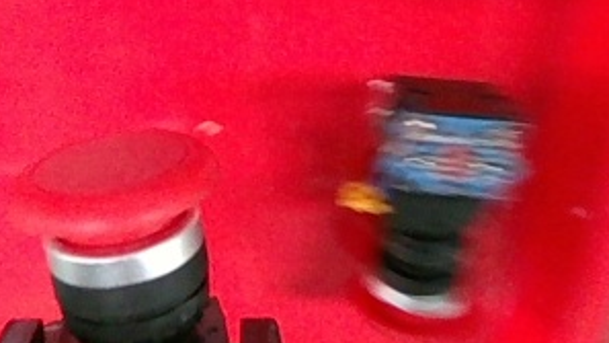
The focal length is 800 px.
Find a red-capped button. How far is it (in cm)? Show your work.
Pixel: (111, 189)
Edges: (14, 216), (215, 165)
Apparent span = sqrt((215 - 14)^2 + (216 - 165)^2) = 207 px
Actual span: about 3.7 cm
Depth = focal length * actual span / apparent span = 800 * 3.7 / 207 = 14.3 cm
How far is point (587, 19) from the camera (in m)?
0.227
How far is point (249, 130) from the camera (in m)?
0.249
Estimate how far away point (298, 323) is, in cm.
27.8
